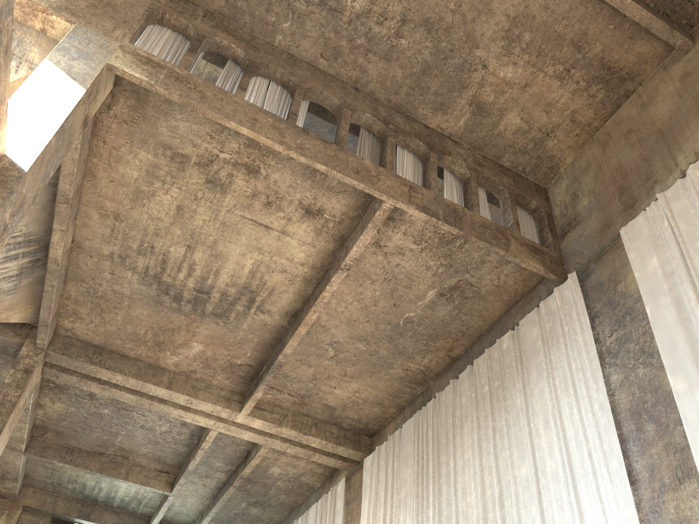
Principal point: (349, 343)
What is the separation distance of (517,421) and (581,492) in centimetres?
202

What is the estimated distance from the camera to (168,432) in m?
16.6

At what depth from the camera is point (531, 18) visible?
987cm

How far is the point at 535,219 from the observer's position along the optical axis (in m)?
11.8

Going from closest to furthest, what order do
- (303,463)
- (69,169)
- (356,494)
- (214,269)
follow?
(69,169) < (214,269) < (356,494) < (303,463)

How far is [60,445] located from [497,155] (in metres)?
14.4

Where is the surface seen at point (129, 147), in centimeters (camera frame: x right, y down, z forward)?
(-358, -318, 976)

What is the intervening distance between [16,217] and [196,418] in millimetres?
8824

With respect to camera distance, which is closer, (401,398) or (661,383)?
(661,383)

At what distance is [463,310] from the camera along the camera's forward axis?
1204 centimetres

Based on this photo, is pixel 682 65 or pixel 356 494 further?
pixel 356 494

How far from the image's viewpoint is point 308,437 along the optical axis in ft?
49.8

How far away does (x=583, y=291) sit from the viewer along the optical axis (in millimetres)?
10017

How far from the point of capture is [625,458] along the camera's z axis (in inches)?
314

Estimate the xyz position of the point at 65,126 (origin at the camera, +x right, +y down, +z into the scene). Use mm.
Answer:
(-3426, -2610, 7228)

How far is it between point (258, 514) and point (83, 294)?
10597 millimetres

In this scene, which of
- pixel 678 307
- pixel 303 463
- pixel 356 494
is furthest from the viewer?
pixel 303 463

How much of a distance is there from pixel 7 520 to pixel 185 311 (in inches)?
462

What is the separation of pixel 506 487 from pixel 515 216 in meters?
4.84

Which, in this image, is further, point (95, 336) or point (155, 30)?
point (95, 336)

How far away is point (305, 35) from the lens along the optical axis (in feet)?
33.9

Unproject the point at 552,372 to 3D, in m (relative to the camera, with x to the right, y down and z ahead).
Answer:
(3.30, 0.48, 9.75)

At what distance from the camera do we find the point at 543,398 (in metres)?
9.73
